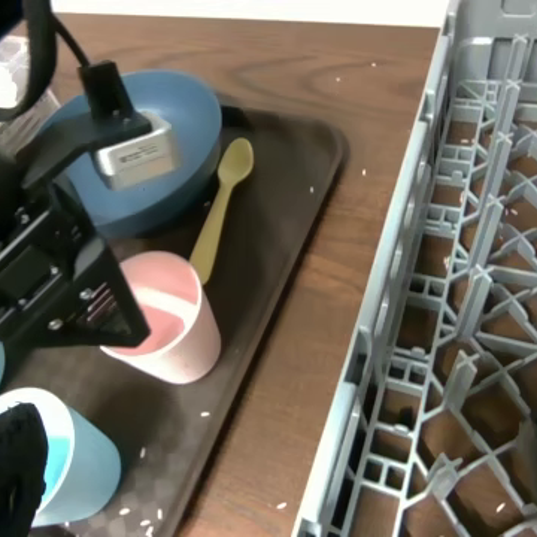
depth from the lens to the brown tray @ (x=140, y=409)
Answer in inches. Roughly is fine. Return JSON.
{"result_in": 14}
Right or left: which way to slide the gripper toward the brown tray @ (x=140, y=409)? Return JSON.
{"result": "left"}
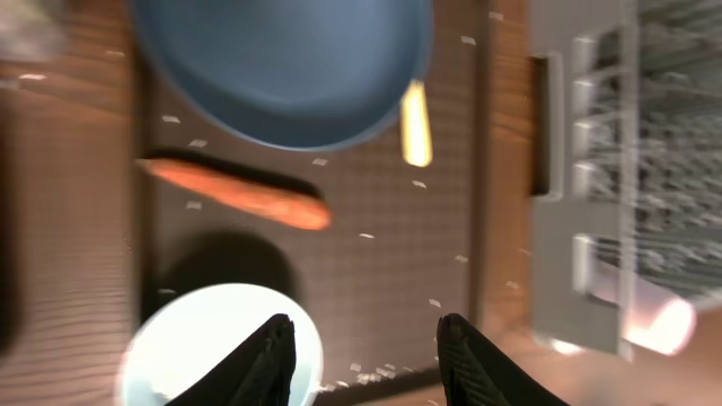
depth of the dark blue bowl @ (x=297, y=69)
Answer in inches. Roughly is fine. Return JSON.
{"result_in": 11}
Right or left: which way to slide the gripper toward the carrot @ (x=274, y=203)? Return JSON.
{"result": "left"}
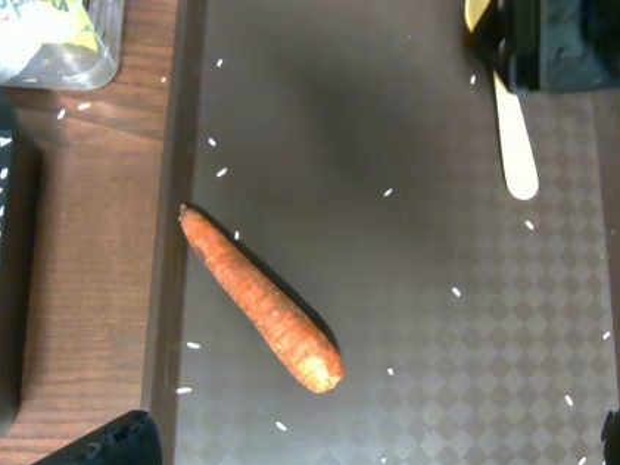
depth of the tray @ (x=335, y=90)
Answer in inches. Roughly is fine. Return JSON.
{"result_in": 12}
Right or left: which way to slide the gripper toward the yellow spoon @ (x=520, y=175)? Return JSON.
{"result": "right"}
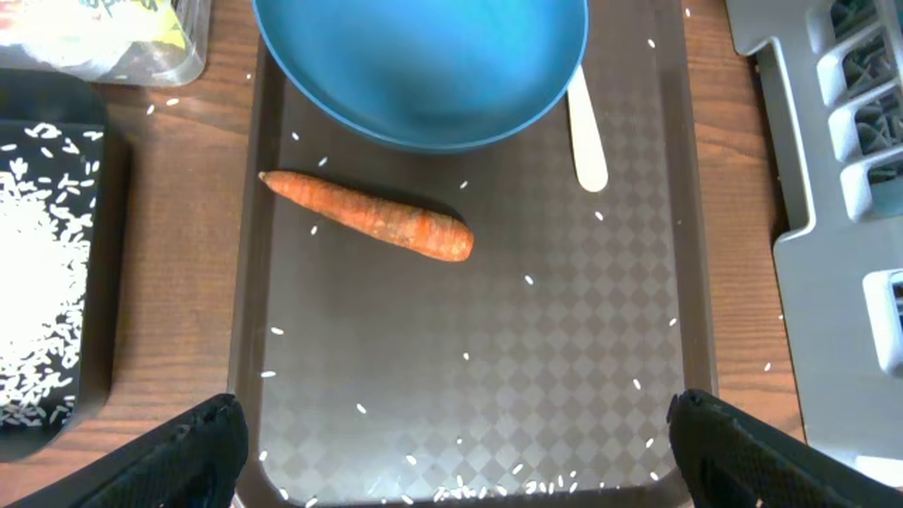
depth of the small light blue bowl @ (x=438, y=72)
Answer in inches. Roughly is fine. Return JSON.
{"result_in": 12}
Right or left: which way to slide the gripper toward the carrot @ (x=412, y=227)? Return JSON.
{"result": "left"}
